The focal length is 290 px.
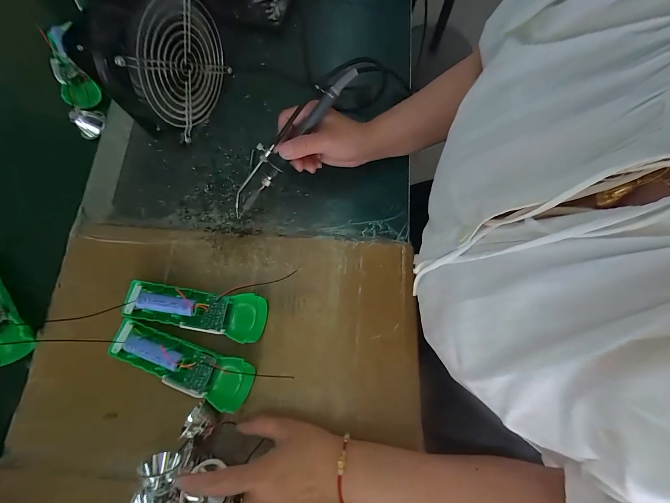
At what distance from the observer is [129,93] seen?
0.283 metres

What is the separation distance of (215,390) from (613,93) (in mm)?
381

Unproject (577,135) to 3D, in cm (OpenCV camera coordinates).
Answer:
(14.2, -6.8, 17.2)

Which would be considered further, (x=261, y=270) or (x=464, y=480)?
(x=261, y=270)

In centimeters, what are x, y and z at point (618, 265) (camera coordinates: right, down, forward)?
(13.8, 0.7, 14.2)

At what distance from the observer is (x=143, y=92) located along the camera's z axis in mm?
286

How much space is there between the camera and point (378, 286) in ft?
1.132

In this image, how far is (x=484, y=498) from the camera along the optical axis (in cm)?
22.6

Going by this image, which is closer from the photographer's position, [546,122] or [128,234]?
[546,122]

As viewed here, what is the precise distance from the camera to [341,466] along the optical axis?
0.843 ft

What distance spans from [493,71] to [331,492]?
375 millimetres

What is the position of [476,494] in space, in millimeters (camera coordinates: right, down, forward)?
(111, 190, 229)

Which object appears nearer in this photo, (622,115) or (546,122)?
(622,115)

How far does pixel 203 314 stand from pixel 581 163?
33.7 cm

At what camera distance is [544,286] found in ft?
0.556

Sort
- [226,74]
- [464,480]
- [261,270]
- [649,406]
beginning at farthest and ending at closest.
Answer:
[226,74] → [261,270] → [464,480] → [649,406]

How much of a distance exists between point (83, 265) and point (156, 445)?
0.717 feet

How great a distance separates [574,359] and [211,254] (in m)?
0.343

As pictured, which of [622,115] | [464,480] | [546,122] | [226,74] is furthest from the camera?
[226,74]

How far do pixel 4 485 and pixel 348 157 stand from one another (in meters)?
0.482

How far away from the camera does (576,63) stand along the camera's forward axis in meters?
0.176

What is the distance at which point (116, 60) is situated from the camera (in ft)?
0.836

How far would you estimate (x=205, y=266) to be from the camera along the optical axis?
1.145 feet
